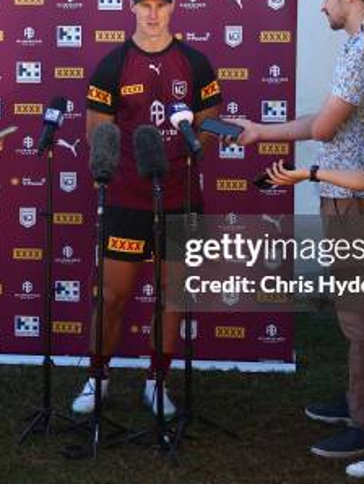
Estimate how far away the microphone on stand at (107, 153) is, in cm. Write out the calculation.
Edge pixels: (106, 122), (103, 185)
True span across the line of sight ≈ 25.6 cm
Span in the image = sqrt((106 - 103)^2 + (185 - 122)^2) = 63 px
Focal length ≈ 1140 px
Depth = focal length * true span / span in the image = 1140 * 25.6 / 63 = 463.2 cm
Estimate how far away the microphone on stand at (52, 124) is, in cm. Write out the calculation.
Edge pixels: (61, 96), (39, 153)
True span across the line of sight ≈ 25.3 cm
Span in the image = sqrt((61 - 39)^2 + (153 - 96)^2) = 61 px
Depth = focal length * true span / span in the image = 1140 * 25.3 / 61 = 472.8 cm
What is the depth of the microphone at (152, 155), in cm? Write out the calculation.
Edge pixels: (144, 125), (155, 179)
True span across the line of sight ≈ 22.2 cm
Span in the image = sqrt((155 - 144)^2 + (179 - 125)^2) = 55 px
Depth = focal length * true span / span in the image = 1140 * 22.2 / 55 = 460.1 cm
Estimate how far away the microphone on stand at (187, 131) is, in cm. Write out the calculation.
Edge pixels: (179, 102), (194, 157)
True span across the line of sight ≈ 22.3 cm
Span in the image = sqrt((194 - 179)^2 + (157 - 102)^2) = 57 px
Depth = focal length * true span / span in the image = 1140 * 22.3 / 57 = 446.0 cm
